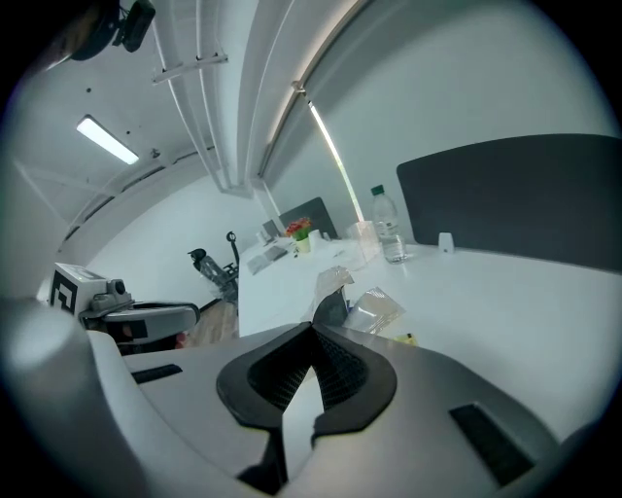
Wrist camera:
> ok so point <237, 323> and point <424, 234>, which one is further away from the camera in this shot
The farther one is point <237, 323>.
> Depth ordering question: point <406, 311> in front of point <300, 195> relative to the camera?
Yep.
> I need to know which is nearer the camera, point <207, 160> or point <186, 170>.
Point <207, 160>, by the look of it.
